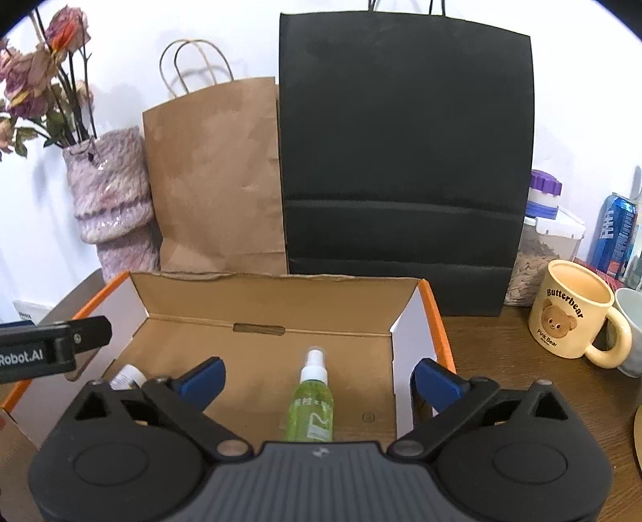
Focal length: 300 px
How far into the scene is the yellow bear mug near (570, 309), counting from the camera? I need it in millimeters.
About 225 millimeters from the camera.
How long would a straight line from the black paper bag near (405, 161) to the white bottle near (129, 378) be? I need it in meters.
Best guess: 0.319 meters.
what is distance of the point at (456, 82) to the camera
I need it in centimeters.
20.2 centimeters from the camera.
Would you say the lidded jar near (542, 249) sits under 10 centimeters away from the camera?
nope
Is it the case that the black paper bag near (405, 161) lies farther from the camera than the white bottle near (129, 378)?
yep
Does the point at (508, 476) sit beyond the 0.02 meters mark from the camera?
yep
